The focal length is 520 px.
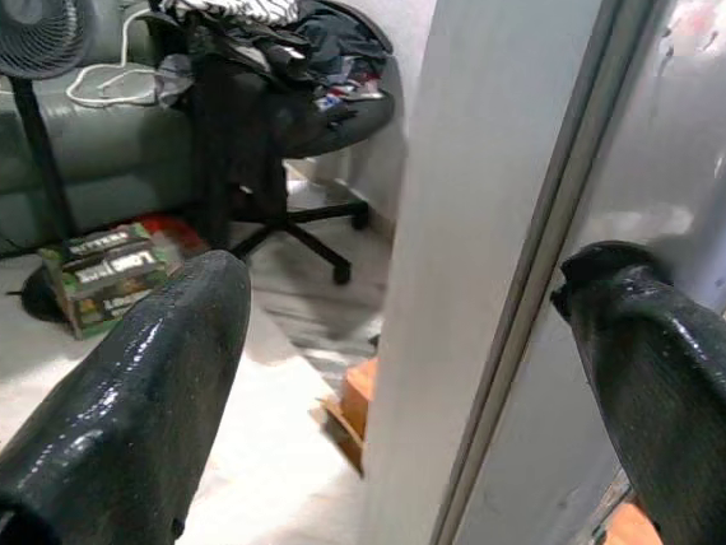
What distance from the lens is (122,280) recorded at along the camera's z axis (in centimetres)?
113.5

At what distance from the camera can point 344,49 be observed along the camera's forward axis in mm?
1185

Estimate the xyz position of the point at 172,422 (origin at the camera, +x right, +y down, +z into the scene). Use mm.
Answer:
(-25, 19, 68)

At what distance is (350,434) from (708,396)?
39.54 inches

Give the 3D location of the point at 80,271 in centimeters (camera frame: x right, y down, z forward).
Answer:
(-60.8, -0.2, 111.4)

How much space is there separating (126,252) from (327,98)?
573mm

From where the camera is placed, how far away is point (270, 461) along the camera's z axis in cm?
98.5

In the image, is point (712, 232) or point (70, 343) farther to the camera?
point (70, 343)

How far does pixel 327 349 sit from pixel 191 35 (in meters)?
0.721

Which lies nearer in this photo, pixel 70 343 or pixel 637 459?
pixel 637 459

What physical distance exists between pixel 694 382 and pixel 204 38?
107.8 centimetres

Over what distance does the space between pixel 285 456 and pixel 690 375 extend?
100.7 cm

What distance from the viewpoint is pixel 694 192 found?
0.092 m

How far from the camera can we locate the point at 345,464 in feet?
3.254

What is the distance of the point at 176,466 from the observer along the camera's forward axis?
2.79 inches

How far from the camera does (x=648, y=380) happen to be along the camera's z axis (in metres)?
0.073

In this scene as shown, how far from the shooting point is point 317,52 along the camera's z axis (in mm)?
1139

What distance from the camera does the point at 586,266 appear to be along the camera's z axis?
95 millimetres

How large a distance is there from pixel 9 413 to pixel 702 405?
121.5cm

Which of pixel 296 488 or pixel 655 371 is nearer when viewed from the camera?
pixel 655 371

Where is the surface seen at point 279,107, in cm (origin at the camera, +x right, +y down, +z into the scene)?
(-16.7, -33.0, 102.2)
